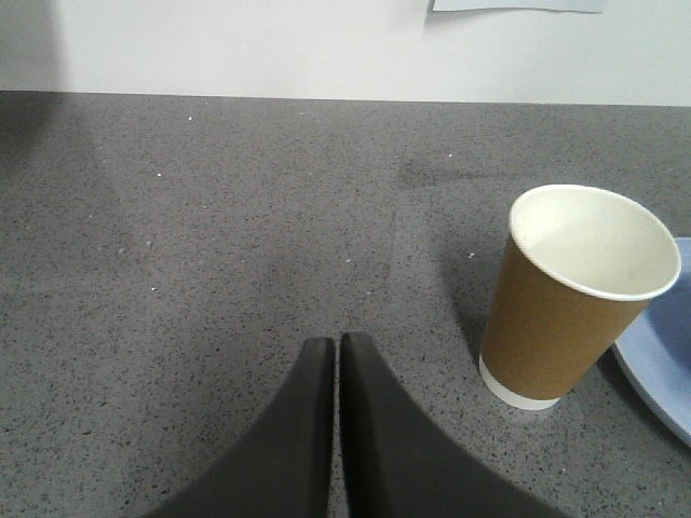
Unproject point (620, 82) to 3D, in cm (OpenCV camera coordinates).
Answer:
(34.2, -18.3, 64.7)

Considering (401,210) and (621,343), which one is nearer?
(621,343)

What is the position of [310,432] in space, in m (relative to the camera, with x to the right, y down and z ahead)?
(-0.004, 0.029, 0.079)

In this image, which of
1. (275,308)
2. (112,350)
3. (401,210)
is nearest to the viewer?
(112,350)

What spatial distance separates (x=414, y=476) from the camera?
67mm

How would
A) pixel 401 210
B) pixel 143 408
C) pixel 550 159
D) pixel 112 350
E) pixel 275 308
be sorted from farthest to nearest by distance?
pixel 550 159
pixel 401 210
pixel 275 308
pixel 112 350
pixel 143 408

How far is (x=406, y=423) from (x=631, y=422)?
13.24 inches

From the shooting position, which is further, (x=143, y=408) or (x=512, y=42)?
(x=512, y=42)

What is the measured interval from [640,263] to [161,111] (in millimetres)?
486

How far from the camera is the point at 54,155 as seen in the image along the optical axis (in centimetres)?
52.1

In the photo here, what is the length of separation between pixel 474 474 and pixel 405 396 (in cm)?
2.3

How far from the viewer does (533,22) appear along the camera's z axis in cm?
59.5

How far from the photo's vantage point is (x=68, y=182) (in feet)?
1.611

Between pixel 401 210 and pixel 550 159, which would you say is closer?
pixel 401 210

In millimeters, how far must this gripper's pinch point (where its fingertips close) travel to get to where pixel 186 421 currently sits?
238

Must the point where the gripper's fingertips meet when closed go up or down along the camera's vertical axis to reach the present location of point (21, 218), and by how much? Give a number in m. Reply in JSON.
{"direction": "up", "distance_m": 0.044}

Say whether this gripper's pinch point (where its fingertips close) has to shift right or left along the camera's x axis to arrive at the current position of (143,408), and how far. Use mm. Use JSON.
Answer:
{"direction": "left", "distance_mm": 118}

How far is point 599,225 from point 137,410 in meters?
0.301

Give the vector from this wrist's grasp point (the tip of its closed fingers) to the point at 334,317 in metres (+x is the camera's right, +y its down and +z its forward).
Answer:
(-0.001, 0.031, 0.270)

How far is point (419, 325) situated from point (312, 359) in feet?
0.988

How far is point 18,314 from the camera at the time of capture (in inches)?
14.79

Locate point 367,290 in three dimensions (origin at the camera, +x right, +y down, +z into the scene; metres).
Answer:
(0.026, 0.043, 0.414)

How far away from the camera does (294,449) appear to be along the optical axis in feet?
0.242

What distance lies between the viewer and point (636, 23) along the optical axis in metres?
0.599

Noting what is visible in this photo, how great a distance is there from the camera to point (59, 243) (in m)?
0.432

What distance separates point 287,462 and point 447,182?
1.578 ft

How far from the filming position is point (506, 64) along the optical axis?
62.7 centimetres
